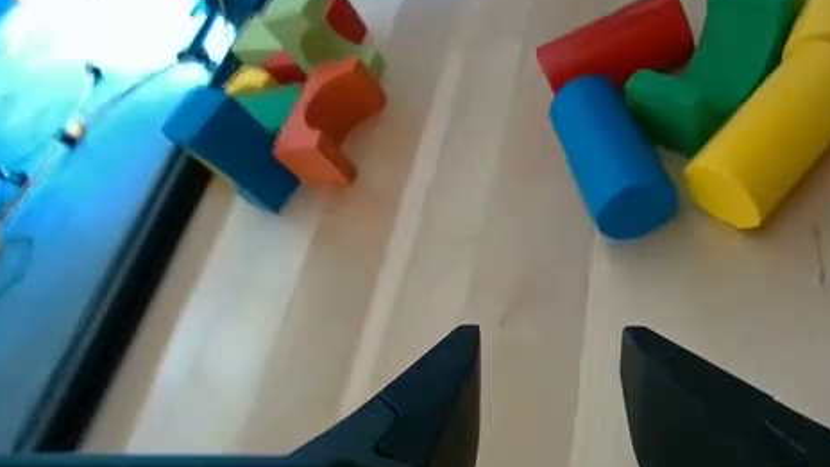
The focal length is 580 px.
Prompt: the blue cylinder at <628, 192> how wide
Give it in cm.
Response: 2.7 centimeters wide.

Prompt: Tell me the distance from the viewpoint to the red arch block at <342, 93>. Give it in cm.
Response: It's about 30.1 centimeters away.

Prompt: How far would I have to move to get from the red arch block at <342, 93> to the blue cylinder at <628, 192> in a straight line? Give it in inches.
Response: They're about 6.9 inches apart.

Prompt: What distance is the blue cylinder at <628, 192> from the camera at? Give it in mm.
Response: Maybe 192 millimeters.

